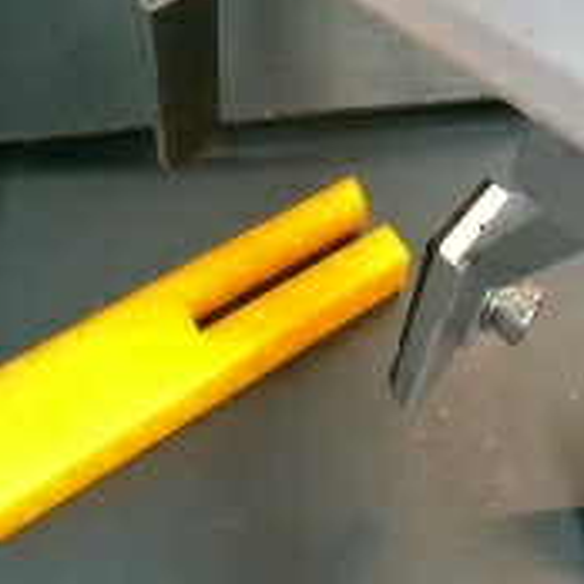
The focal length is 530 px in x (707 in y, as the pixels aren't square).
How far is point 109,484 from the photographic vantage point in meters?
0.156

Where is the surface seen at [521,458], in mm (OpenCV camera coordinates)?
(72, 39, 166)

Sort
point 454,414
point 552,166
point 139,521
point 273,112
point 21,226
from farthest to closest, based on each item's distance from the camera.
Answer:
point 273,112
point 21,226
point 454,414
point 139,521
point 552,166

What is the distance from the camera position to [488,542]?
0.500ft

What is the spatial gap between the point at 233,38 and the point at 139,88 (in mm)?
43

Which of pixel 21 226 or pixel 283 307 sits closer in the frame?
pixel 283 307

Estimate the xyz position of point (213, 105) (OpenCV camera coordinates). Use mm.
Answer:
(-26, -46, 175)

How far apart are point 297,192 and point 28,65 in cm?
12.1

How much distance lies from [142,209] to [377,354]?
0.105 meters

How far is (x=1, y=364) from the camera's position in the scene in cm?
17.6

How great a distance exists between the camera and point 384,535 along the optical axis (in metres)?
0.152

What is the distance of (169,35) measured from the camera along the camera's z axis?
0.153 m

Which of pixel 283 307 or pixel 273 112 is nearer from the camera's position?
pixel 283 307

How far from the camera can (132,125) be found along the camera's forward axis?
225 mm

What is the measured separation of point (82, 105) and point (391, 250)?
0.452 ft

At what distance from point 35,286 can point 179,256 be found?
5.5cm

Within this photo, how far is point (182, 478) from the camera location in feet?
0.520

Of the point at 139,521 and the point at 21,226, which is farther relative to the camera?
the point at 21,226

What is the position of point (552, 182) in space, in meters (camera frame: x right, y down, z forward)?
(0.046, -0.014, 0.098)

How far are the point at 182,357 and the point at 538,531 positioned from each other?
11.3 cm

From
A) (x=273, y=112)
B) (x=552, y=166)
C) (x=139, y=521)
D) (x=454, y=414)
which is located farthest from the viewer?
(x=273, y=112)

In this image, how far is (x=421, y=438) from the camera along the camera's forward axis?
168 mm

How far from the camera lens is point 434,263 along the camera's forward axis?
0.365ft
